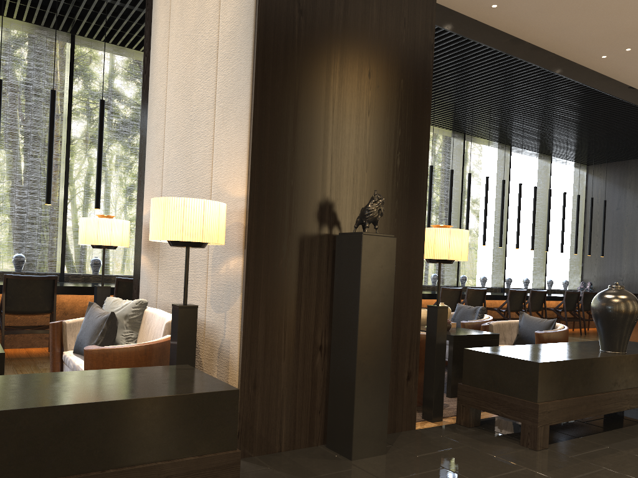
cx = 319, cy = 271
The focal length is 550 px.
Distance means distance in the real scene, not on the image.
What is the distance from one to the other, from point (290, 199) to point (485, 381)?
175 cm

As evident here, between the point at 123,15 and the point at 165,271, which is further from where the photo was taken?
the point at 123,15

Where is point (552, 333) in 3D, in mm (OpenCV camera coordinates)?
(2053, 543, 4853)

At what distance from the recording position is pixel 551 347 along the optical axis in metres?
3.99

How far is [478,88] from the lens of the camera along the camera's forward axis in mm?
8572

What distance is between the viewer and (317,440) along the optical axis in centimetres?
313

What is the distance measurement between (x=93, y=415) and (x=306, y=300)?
142 cm

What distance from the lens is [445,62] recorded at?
761 cm

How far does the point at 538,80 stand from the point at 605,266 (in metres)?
6.98

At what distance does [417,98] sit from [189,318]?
6.47 feet

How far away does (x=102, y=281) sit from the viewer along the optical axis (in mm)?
4356

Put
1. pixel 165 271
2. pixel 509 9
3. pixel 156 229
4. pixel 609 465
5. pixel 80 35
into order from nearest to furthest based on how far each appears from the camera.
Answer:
pixel 156 229 < pixel 609 465 < pixel 165 271 < pixel 509 9 < pixel 80 35

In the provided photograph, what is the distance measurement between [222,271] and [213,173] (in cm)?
62

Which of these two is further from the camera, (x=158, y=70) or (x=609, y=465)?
(x=158, y=70)

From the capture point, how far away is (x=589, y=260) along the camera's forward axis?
13.8m

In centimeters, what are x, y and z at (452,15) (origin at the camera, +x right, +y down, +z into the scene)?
(160, -306, 659)

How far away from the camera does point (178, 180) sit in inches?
151

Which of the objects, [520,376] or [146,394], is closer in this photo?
[146,394]

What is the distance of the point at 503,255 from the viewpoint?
12252 millimetres

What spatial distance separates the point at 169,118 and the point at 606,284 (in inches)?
488

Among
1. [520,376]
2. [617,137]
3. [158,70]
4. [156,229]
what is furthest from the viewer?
[617,137]

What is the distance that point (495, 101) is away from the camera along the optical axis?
9178 millimetres

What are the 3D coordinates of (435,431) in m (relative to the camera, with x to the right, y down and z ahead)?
(0.75, 1.02, 3.54)
